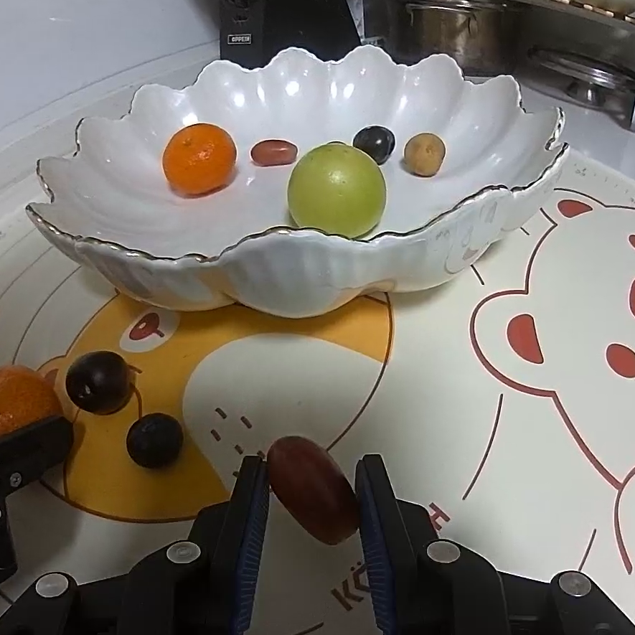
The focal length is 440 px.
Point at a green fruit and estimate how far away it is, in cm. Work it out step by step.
Position in the image: (338, 194)
Opposite edges: (289, 177), (385, 199)
Apparent span = √((385 - 289)² + (199 - 177)²) = 98 px
Real span ≈ 4.7 cm
Distance from the camera = focal length · real span / apparent span = 440 · 4.7 / 98 = 21.1 cm
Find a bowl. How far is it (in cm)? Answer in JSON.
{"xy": [445, 226], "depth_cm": 12.4}
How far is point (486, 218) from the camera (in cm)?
13.1
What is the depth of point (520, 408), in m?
0.16
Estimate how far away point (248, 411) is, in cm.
16.8
